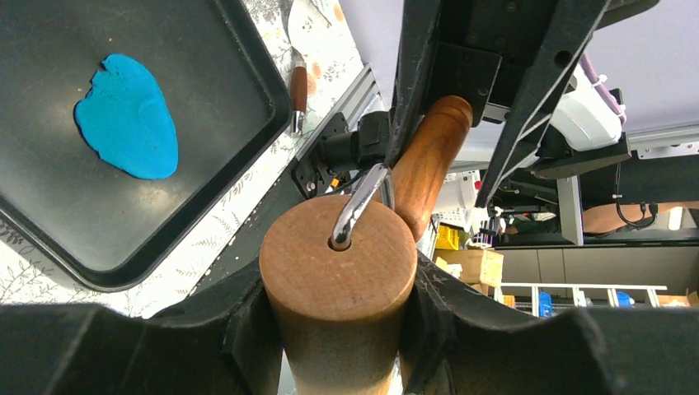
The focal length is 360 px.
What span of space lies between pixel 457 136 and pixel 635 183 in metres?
0.873

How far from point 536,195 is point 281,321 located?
144.0 cm

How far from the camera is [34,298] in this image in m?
0.256

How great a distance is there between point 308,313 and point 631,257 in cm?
557.4

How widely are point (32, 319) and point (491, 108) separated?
23.2cm

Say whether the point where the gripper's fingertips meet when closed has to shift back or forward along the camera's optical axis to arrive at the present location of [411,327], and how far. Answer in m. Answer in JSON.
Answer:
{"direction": "back", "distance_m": 0.045}

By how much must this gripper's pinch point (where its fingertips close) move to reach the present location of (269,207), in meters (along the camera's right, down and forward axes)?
(-0.108, -0.010, 0.333)

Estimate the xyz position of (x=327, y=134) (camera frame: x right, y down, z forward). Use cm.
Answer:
(-4.1, -11.6, 61.5)

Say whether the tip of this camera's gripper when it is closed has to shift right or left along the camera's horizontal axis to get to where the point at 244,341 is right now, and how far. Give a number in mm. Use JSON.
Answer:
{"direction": "left", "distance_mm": 20}

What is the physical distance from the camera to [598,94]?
400 mm

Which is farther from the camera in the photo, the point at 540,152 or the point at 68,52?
the point at 540,152

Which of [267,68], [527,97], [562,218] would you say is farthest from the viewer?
[562,218]

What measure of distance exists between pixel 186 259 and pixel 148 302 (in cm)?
5.4

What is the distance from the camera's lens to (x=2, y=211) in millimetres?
234

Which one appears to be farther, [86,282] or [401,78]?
[86,282]

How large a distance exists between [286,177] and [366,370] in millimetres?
439

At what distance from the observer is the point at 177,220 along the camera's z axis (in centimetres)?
35.1

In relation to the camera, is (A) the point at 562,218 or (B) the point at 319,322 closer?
(B) the point at 319,322

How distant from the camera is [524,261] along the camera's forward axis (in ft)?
16.605

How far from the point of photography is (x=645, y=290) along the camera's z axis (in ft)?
12.731

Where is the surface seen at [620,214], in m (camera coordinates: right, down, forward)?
(0.652, 0.032, 0.850)

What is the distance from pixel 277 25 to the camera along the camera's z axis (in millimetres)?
535

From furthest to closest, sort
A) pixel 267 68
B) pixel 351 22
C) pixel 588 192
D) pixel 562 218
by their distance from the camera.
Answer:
pixel 562 218 → pixel 588 192 → pixel 351 22 → pixel 267 68

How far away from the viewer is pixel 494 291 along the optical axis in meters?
3.695

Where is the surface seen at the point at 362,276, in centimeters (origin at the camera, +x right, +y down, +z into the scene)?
(0.3, 1.8, 8.4)

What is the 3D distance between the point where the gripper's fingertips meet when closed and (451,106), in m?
0.116

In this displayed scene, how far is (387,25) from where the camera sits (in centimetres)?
74.1
